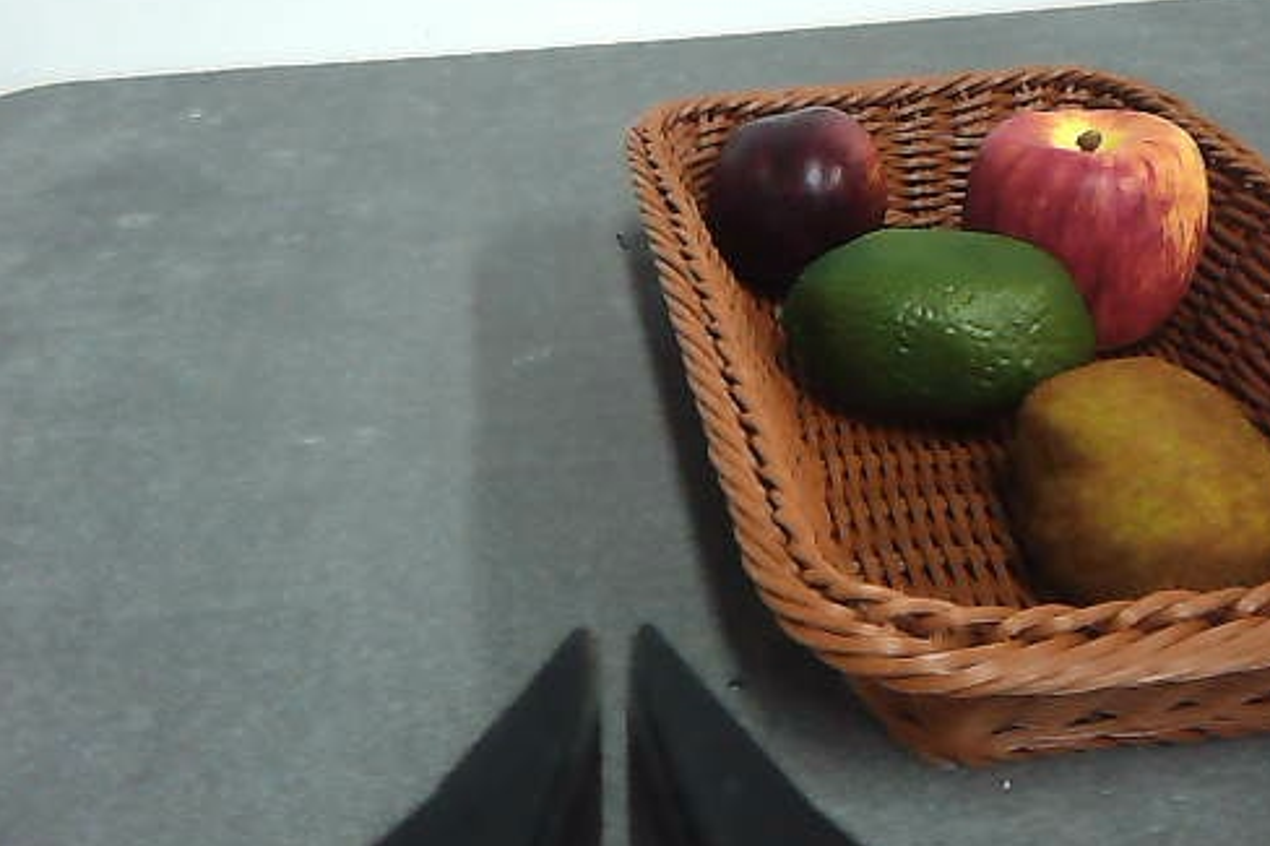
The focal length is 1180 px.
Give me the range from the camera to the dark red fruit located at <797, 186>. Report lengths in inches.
Around 14.9 in

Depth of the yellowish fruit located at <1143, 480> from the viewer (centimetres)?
Around 25.4 cm

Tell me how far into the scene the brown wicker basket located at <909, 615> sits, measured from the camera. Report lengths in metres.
Around 0.209 m

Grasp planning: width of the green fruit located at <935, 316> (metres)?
Around 0.055 m

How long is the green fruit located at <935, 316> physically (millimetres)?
Around 85 mm

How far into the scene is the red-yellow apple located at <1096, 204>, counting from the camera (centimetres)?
Around 33.6 cm

